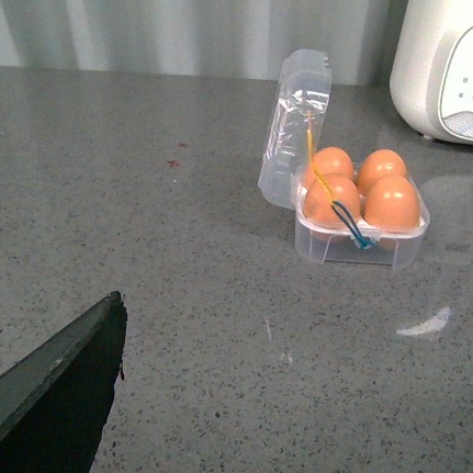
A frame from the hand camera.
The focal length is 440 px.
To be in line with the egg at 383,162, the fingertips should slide 87 millimeters right.
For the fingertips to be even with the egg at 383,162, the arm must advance 249 millimeters.
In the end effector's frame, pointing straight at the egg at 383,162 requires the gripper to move down.
